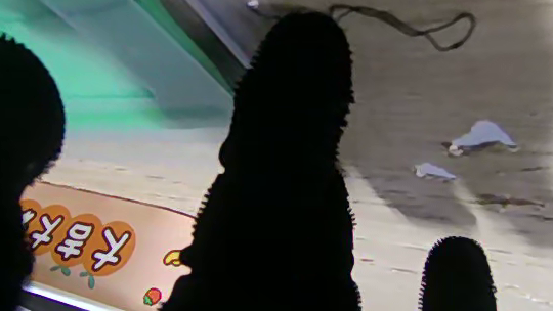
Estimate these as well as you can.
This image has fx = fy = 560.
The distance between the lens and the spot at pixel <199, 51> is 4.8in.
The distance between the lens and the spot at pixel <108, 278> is 10.5in.
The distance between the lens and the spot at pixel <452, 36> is 3.6in.
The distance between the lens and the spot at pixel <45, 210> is 11.8in.
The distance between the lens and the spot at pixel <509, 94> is 4.0in.
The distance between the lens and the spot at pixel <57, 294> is 10.6in.
